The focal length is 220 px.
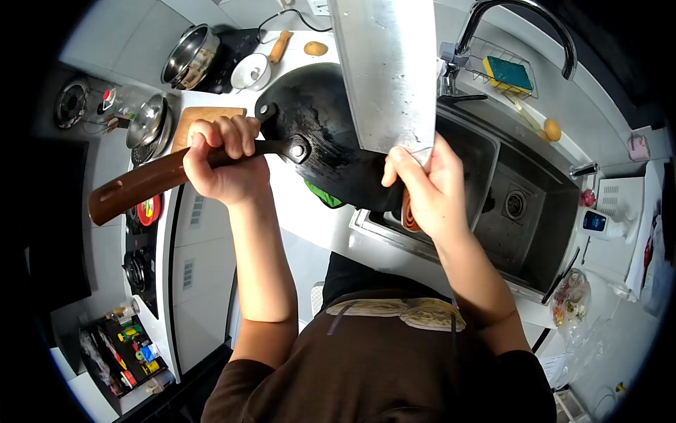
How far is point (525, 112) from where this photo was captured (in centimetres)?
41.4

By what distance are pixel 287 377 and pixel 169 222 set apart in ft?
2.872

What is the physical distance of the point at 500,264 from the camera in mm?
627

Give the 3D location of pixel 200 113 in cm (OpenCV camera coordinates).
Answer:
(-51.8, -34.9, 56.4)

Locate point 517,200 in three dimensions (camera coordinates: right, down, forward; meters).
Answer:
(0.637, -0.047, 0.634)

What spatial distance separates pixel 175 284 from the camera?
83.3cm

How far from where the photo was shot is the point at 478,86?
44.0 cm

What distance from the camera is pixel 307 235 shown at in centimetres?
55.5

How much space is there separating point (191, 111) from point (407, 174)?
2.699 feet

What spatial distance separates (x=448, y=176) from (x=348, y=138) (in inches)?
4.52

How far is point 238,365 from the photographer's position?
7.21 inches

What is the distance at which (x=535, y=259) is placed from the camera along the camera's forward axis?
75.8 cm

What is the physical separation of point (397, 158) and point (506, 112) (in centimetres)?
50.6

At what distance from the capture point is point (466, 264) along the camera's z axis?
0.701 ft

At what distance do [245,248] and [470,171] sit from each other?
2.046 feet

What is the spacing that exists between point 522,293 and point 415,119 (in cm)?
59.9

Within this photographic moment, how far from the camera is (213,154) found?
171 millimetres

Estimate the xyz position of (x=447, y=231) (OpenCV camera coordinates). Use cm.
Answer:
(9.4, 1.7, 19.1)
